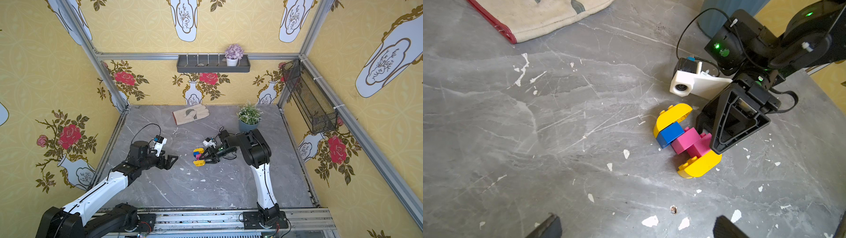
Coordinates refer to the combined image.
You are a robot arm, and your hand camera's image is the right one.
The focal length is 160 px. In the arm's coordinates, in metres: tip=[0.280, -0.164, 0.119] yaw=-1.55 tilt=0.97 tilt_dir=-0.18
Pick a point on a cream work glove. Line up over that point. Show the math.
Cream work glove: at (544, 15)
Going straight down, the gripper lands at: (609, 222)
Offset right in the image ≈ -0.139 m
Offset up in the image ≈ 0.302 m
Image right, in the arm's axes = (cos(yaw), sin(yaw)) = (cos(-1.55), sin(-1.55)) = (0.021, -1.000)
Image up, in the arm's axes = (-sin(yaw), cos(yaw)) = (1.000, 0.021)
Move = offset right × image right + offset up × image up = -0.139 × (0.021, -1.000) + 0.302 × (1.000, 0.021) = (0.299, 0.145) m
New position = tip + move = (0.280, -0.164) + (0.299, 0.145) = (0.579, -0.019) m
Distance to move = √(0.299² + 0.145²) = 0.332 m
Lined up before the move (within 0.02 m)? 0.332 ≥ 0.02, so no
